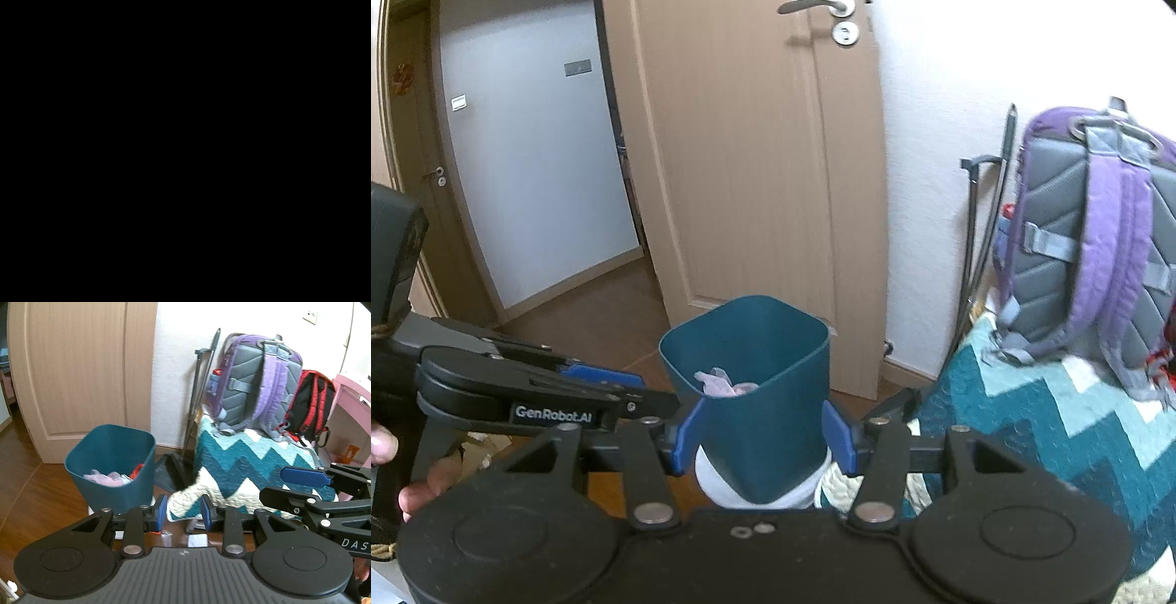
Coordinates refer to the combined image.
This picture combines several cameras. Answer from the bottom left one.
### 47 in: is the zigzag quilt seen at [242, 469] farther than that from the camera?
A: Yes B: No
B

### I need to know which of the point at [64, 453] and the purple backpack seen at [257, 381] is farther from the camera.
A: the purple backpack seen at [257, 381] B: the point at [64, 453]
B

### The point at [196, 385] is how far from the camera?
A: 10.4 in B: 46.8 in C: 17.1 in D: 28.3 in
D

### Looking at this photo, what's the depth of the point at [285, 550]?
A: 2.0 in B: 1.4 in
A

